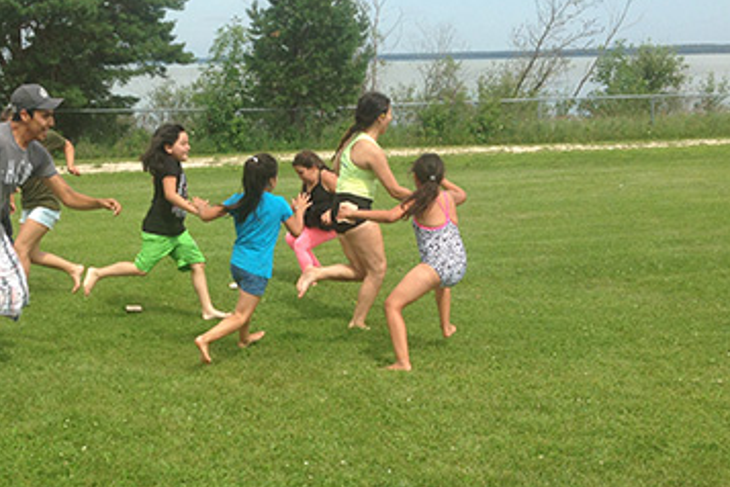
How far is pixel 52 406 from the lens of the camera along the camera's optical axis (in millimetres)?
5743

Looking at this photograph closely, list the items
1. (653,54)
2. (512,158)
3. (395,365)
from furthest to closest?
1. (653,54)
2. (512,158)
3. (395,365)

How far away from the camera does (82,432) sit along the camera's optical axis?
5.30 m

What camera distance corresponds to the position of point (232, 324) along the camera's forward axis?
6795mm

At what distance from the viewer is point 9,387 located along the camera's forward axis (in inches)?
239

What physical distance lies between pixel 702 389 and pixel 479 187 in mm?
12477

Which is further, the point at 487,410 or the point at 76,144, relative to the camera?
the point at 76,144

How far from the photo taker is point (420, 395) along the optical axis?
6.02 meters

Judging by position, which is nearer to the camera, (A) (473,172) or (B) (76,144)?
(A) (473,172)

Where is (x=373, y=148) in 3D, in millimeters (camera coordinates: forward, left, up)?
(7334, -56, 706)

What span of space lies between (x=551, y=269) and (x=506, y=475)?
5.73m

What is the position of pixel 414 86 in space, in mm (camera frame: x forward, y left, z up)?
(32827, -1595, 5166)

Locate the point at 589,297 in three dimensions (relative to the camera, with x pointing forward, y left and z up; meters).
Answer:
(8.91, -2.01, -0.49)

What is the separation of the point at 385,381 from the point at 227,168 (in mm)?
18370

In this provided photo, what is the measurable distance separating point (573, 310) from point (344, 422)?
348 cm

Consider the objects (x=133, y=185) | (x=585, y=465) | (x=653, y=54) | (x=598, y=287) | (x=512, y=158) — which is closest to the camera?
(x=585, y=465)

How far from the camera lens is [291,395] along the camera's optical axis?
6046mm

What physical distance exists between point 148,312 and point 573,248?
5234 millimetres

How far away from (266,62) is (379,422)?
90.5 ft

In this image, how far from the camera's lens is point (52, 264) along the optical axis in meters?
8.85

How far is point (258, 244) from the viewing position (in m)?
6.90

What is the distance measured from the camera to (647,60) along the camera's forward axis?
41.9 meters

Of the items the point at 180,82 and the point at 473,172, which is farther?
the point at 180,82
